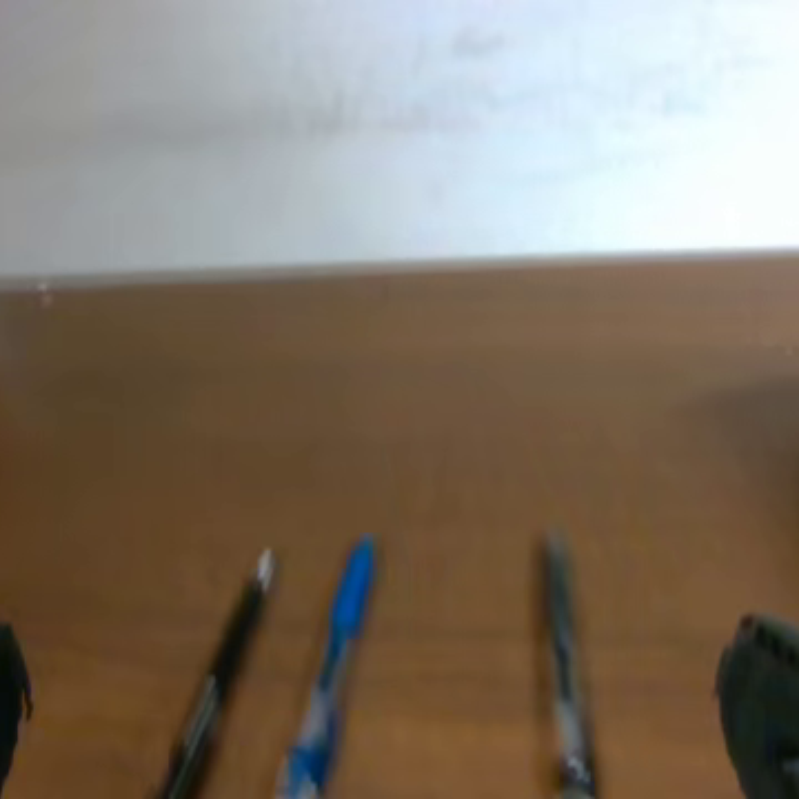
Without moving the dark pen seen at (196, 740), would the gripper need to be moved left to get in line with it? Yes.
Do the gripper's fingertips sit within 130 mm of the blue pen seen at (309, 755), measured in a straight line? No.
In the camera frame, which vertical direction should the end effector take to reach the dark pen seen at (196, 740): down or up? down
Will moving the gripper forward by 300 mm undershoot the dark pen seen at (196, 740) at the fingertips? No.
